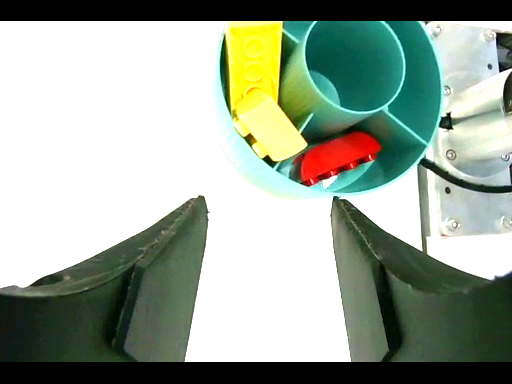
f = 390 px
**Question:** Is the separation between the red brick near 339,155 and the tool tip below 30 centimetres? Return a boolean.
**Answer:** True

